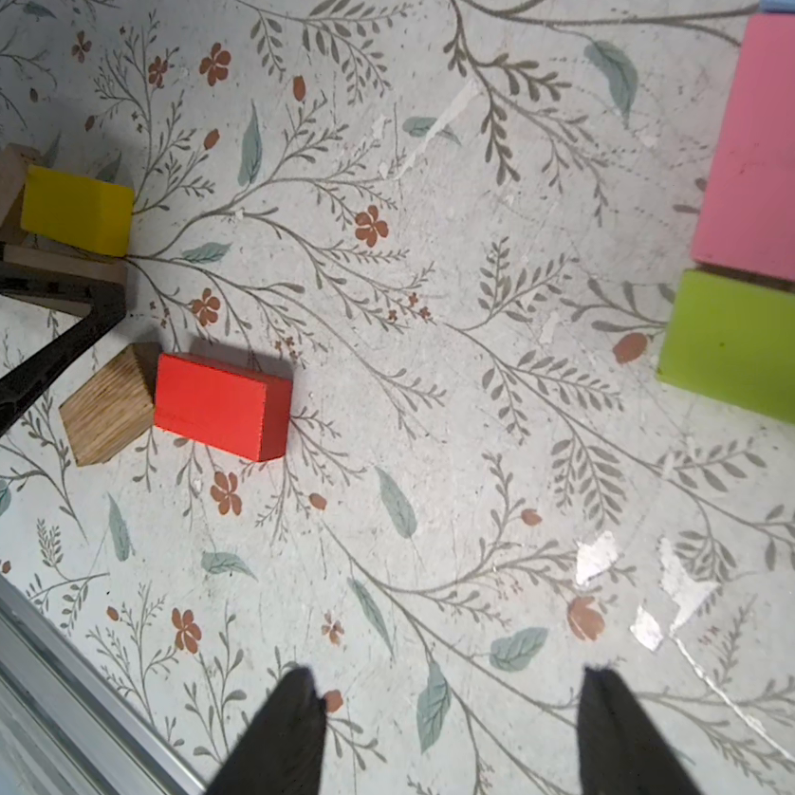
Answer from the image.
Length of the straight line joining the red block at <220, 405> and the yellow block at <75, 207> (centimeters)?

Around 12.0 centimeters

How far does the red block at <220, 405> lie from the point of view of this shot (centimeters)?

Around 24.9 centimeters

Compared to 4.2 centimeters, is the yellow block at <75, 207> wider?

No

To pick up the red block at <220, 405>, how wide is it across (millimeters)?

Around 32 millimeters

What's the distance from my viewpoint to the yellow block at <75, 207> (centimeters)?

Around 28.9 centimeters

